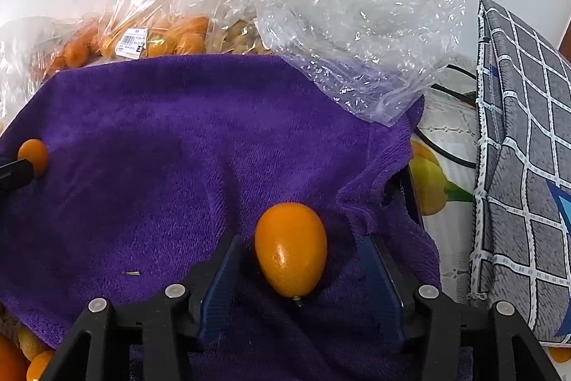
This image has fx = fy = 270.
After a horizontal flip (left swapped with right), which half of the image would the part of the cloth at [168, 152] be in, left or right?
Right
Which side should I shove the cloth at [168, 152] from, right or left, so it slides out of the frame across the closer side edge?
Right
